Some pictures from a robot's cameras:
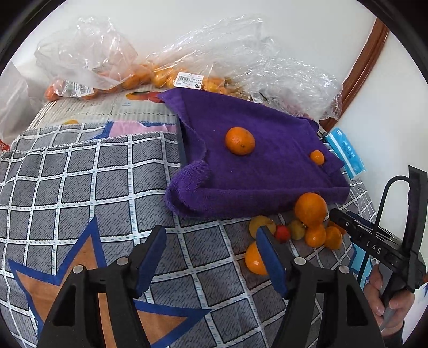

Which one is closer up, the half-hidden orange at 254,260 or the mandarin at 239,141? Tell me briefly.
It looks like the half-hidden orange is nearer.
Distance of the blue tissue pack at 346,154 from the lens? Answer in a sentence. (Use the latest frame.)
The camera is 0.345 metres from the blue tissue pack at 346,154.
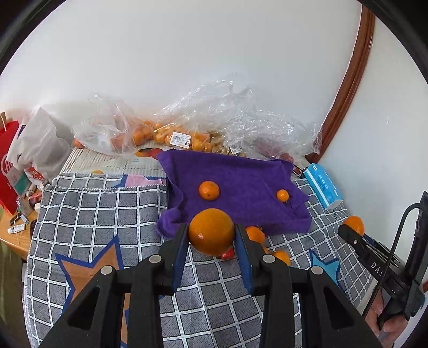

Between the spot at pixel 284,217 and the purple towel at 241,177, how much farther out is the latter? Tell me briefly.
Estimated 0.065 metres.
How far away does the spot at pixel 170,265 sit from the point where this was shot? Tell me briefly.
0.072 metres or so.
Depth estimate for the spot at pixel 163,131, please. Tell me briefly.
Maybe 0.427 metres.
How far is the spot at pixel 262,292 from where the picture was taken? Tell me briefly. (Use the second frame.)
Close to 0.064 metres.
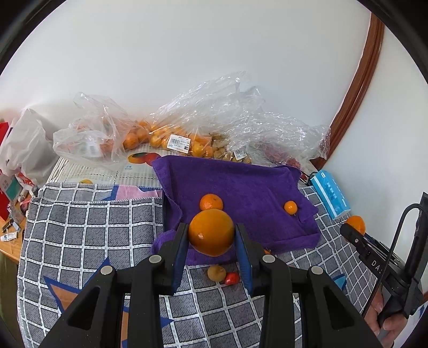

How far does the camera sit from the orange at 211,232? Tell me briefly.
The depth is 0.105 metres.
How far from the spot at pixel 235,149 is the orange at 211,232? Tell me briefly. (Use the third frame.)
Close to 0.326 metres.
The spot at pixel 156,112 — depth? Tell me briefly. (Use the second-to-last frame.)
Around 0.442 metres.
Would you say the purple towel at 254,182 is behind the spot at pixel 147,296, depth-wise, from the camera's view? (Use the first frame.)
yes
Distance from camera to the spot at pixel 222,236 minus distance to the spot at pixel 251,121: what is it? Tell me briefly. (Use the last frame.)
Approximately -0.287 metres.
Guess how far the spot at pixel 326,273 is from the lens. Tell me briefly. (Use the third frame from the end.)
Around 0.063 metres.
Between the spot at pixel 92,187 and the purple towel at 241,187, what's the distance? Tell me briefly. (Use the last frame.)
Straight line: 0.320 metres.
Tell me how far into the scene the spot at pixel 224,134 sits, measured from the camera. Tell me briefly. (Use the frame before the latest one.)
Somewhere near 0.460 metres.
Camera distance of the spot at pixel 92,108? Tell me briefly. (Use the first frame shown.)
The camera is 0.196 metres from the spot at pixel 92,108.
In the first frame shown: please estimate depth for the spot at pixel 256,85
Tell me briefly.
Roughly 0.306 metres.
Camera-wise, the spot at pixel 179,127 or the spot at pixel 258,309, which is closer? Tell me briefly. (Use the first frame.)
The spot at pixel 258,309 is nearer the lens.
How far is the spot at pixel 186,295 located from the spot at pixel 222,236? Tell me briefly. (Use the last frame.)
Looks like 0.155 metres.
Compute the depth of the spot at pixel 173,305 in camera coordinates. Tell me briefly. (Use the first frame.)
I'd say 0.104 metres.
